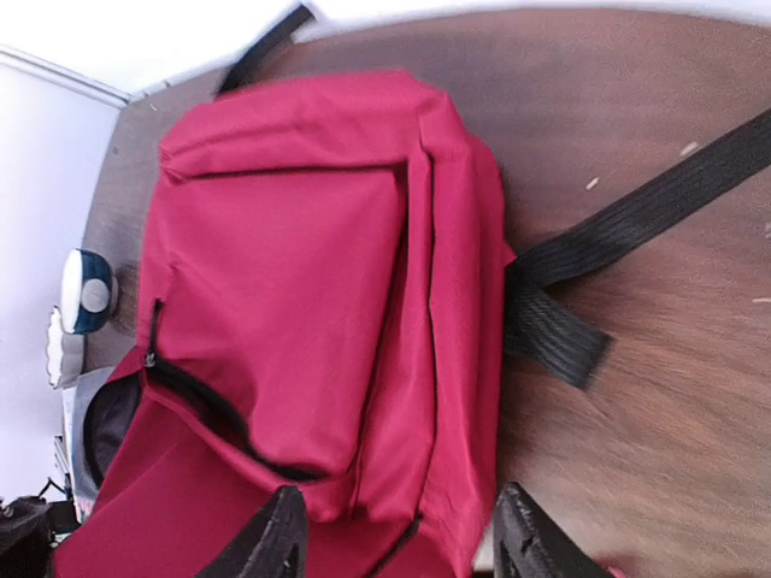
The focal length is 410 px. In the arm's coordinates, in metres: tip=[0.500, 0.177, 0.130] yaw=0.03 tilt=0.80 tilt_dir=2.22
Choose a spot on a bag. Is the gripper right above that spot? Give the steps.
Bag: at (301, 277)
Where the gripper would land: (499, 446)
Gap right in the image ≈ -0.092 m
Gap up in the image ≈ 0.083 m
Image right, in the arm's axes = (cos(yaw), sin(yaw)) = (cos(0.03), sin(0.03)) = (1.000, 0.030)
Image up, in the arm's axes = (-sin(yaw), cos(yaw)) = (-0.030, 1.000)
Move = gap right × image right + gap up × image up = -0.092 × (1.000, 0.030) + 0.083 × (-0.030, 1.000) = (-0.094, 0.080) m
Target = tip + move = (0.500, 0.177) + (-0.094, 0.080) = (0.406, 0.257) m
Distance to move = √((-0.094)² + 0.080²) = 0.123 m
Lined up (within 0.02 m)? 0.123 ≥ 0.02, so no
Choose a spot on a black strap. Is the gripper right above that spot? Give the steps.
Black strap: at (639, 217)
Where the gripper would land: (499, 446)
Gap right in the image ≈ 0.071 m
Gap up in the image ≈ 0.102 m
Image right, in the arm's axes = (cos(yaw), sin(yaw)) = (cos(0.03), sin(0.03)) = (1.000, 0.030)
Image up, in the arm's axes = (-sin(yaw), cos(yaw)) = (-0.030, 1.000)
Move = gap right × image right + gap up × image up = 0.071 × (1.000, 0.030) + 0.102 × (-0.030, 1.000) = (0.068, 0.104) m
Target = tip + move = (0.500, 0.177) + (0.068, 0.104) = (0.568, 0.281) m
Distance to move = √(0.068² + 0.104²) = 0.124 m
Lined up (within 0.02 m)? 0.124 ≥ 0.02, so no
